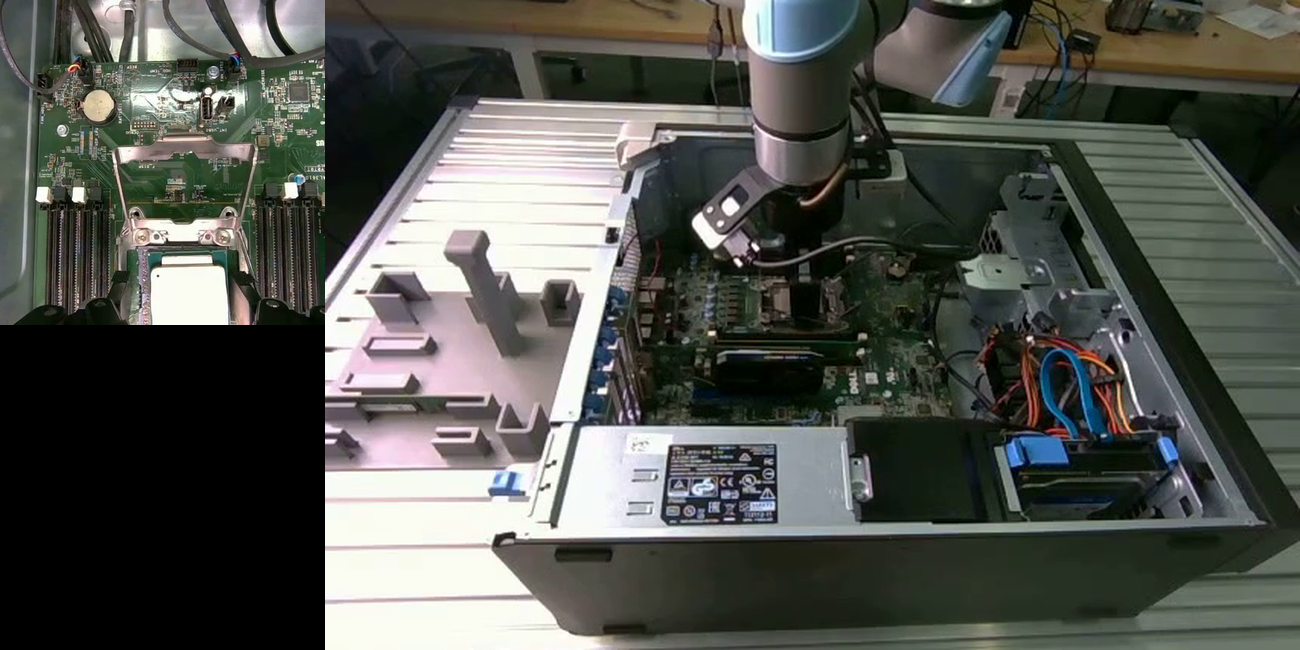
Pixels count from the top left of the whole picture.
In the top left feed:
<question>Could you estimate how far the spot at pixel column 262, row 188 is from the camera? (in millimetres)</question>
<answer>159 mm, roughly.</answer>
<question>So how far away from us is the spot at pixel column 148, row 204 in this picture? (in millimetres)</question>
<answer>Looks like 162 mm.</answer>
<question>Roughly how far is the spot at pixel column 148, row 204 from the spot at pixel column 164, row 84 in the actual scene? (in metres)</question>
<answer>Approximately 0.075 m.</answer>
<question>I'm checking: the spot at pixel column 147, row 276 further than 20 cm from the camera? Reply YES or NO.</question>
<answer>NO</answer>
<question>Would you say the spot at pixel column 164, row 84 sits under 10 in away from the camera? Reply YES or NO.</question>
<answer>YES</answer>
